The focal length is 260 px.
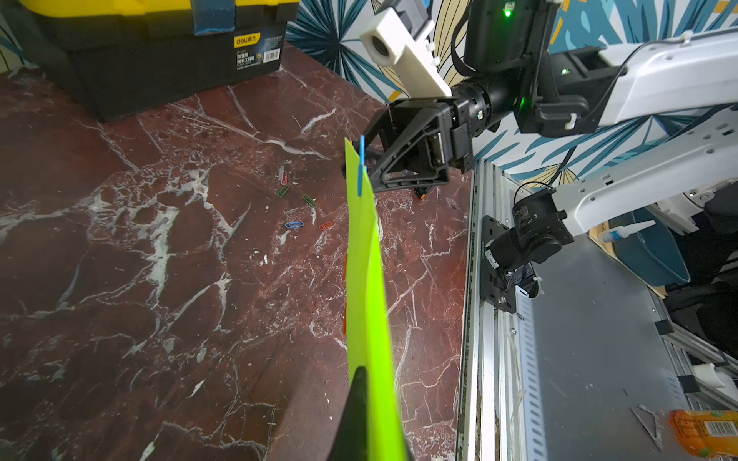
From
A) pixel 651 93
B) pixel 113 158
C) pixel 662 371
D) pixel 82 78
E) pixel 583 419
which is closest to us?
pixel 651 93

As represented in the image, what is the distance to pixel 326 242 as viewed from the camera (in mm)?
390

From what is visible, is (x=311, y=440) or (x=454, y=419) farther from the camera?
(x=454, y=419)

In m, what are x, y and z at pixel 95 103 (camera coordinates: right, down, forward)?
(-0.339, -0.147, 0.320)

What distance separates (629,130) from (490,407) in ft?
2.139

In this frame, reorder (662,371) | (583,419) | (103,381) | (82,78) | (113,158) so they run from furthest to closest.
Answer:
1. (662,371)
2. (583,419)
3. (113,158)
4. (82,78)
5. (103,381)

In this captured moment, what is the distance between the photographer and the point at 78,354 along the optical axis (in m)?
0.230

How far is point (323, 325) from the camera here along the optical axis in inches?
12.85

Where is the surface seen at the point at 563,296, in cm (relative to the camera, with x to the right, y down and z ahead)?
(41.1, 13.3, 54.3)

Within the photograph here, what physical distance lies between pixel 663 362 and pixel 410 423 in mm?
638

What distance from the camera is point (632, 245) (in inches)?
26.88

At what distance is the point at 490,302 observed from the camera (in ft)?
1.485

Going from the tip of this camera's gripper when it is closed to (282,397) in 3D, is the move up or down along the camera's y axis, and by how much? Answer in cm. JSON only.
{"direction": "down", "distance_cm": 11.7}

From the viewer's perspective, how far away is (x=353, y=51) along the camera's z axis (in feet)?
2.087

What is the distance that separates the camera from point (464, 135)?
237mm

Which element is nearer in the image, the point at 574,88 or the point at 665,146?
the point at 574,88

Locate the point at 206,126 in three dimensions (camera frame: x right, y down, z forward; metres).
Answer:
(-0.257, -0.153, 0.409)

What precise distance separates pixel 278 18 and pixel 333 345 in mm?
506

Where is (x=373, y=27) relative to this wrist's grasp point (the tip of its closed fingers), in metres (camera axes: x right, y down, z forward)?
(0.004, -0.201, 0.111)

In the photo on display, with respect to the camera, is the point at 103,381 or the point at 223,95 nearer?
the point at 103,381

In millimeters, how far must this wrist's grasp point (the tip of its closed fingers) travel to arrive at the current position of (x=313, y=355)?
237

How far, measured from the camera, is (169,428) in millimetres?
229

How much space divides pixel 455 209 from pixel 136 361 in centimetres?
53.7

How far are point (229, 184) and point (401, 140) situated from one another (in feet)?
0.906

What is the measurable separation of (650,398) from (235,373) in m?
0.724

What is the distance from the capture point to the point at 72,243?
0.268 meters

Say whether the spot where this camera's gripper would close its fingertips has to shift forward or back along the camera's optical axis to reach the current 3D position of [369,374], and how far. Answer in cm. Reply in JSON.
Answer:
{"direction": "back", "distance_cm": 2.2}
